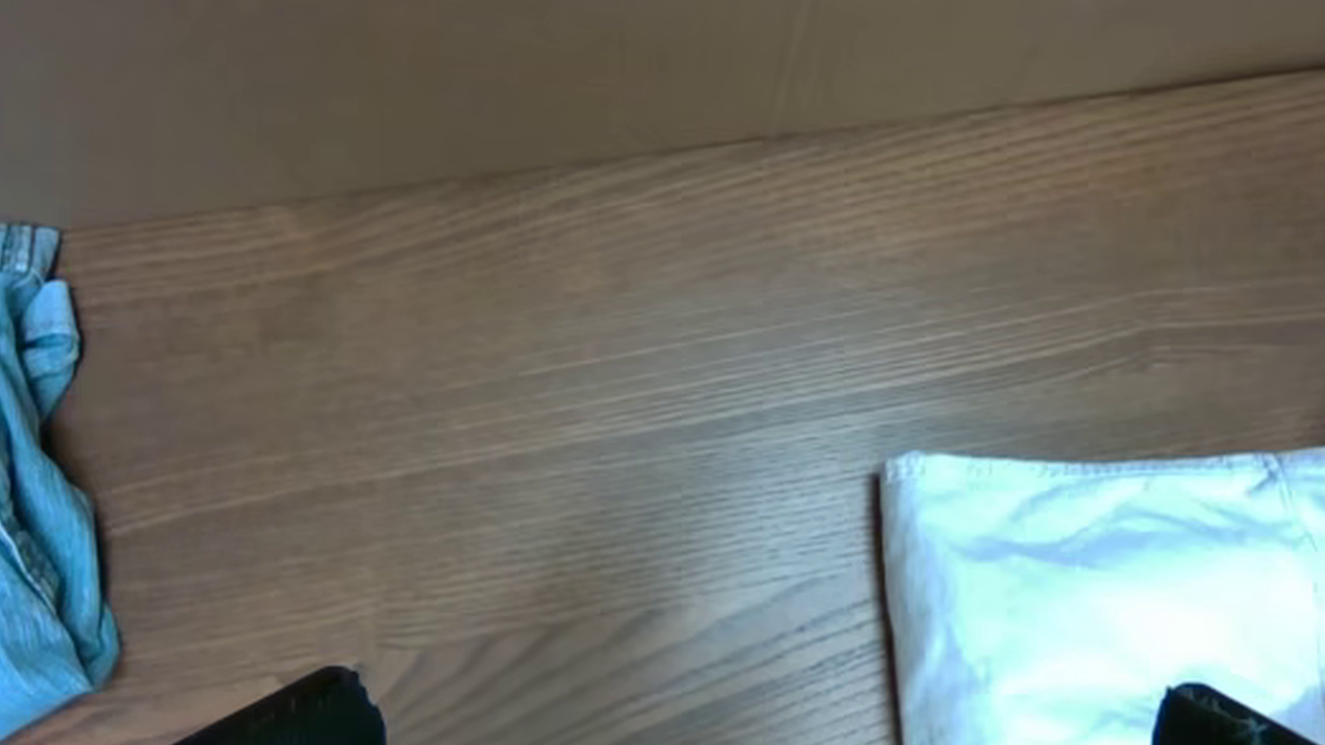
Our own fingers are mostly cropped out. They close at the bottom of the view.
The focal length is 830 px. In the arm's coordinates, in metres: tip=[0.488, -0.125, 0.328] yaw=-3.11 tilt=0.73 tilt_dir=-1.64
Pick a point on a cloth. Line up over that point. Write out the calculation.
Cloth: at (1099, 583)
Spot straight below the gripper: (701, 661)
Error right in the picture ≈ 0.208 m
Error up in the picture ≈ 0.040 m
Picture right, in the arm's axes = (cos(yaw), sin(yaw)) = (cos(-3.11), sin(-3.11)) = (-1.000, -0.032)
Picture up, in the arm's axes = (-sin(yaw), cos(yaw)) = (0.032, -1.000)
Move = error right * picture right + error up * picture up = 0.208 * (-1.000, -0.032) + 0.040 * (0.032, -1.000) = (-0.207, -0.047) m
New position = tip + move = (0.488, -0.125) + (-0.207, -0.047) = (0.281, -0.172) m
Distance to move = sqrt((-0.207)^2 + (-0.047)^2) = 0.212 m
Lined up before the move (within 0.02 m)? 0.212 >= 0.02, so no
